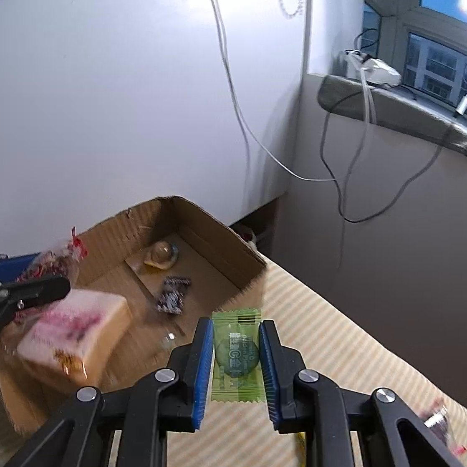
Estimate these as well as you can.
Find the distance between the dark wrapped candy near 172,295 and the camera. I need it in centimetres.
25.0 cm
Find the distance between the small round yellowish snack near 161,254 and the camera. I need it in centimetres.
28.8 cm
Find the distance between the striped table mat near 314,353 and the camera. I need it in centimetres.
22.6 cm
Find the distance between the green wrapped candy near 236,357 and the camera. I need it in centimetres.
11.3 cm
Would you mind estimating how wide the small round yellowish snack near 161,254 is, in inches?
1.3 in
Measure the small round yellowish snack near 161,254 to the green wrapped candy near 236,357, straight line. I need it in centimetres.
20.1 cm
